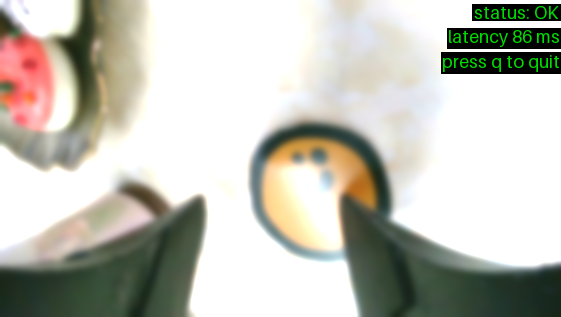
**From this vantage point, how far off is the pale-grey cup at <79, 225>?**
200 mm.

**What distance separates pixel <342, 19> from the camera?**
121 mm.

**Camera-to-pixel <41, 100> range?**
187 mm.

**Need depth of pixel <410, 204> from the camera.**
138 mm.

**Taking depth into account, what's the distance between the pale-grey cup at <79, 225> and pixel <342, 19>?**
214 mm.

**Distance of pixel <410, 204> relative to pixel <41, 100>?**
235 mm.

